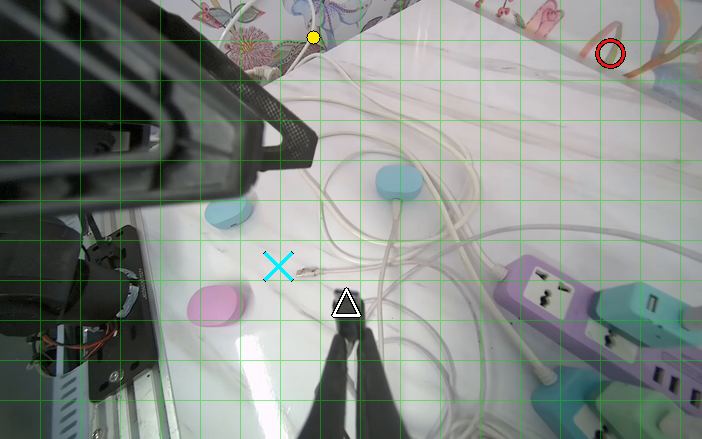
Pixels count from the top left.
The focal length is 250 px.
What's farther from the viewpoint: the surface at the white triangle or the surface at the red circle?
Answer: surface at the red circle
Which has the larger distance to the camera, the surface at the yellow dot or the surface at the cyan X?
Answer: surface at the yellow dot
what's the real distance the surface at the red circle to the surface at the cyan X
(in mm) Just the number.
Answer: 596
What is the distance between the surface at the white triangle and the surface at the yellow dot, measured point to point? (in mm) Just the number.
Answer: 607
